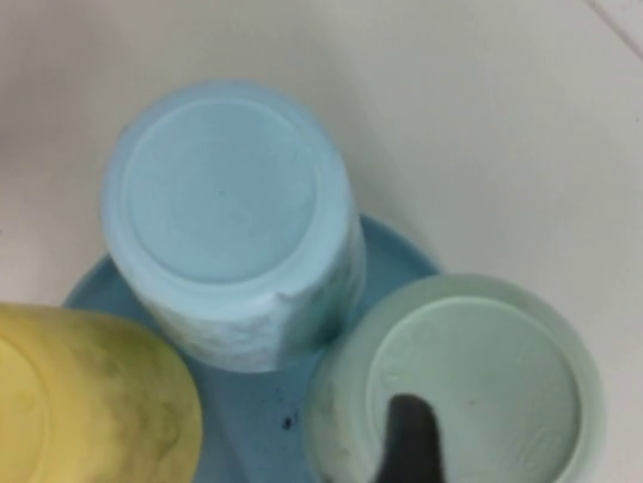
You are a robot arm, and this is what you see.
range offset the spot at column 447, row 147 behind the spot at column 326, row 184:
6.6 inches
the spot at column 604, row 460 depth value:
11.7 inches
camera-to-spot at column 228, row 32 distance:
13.6 inches
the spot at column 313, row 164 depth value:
6.5 inches
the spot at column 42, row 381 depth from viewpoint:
6.0 inches
